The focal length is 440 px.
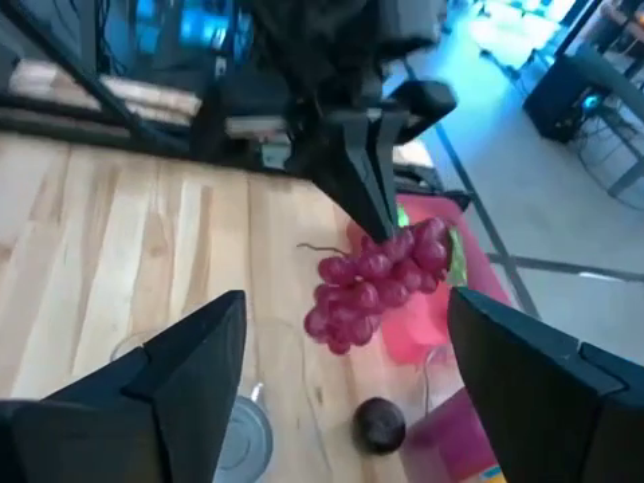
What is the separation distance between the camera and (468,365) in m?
0.097

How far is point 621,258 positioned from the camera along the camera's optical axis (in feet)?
8.509

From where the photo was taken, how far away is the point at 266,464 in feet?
1.213

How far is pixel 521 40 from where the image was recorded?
15.874ft

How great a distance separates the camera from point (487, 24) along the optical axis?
491.0 centimetres

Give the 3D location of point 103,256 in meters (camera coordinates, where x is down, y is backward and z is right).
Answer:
(0.019, -0.521, -0.264)

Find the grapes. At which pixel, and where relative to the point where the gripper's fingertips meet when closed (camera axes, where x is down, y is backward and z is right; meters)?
[379,281], offset (0.006, -0.153, 0.025)

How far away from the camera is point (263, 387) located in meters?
0.483

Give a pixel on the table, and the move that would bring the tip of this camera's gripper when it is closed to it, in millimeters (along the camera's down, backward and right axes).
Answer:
(90, 255), offset (-1, -407, -287)

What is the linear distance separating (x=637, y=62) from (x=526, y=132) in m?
0.984

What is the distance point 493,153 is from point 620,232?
3.105 feet

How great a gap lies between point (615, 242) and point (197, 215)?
9.479 feet

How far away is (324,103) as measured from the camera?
25.2cm

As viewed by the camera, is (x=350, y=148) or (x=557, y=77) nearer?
(x=350, y=148)

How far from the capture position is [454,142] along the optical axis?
2.884 m

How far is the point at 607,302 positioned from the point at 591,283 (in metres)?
0.121

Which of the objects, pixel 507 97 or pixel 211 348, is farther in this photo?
pixel 507 97

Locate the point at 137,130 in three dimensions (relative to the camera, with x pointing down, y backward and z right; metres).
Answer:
(-0.160, -0.622, -0.266)

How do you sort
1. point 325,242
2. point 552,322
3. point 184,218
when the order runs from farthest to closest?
1. point 552,322
2. point 325,242
3. point 184,218
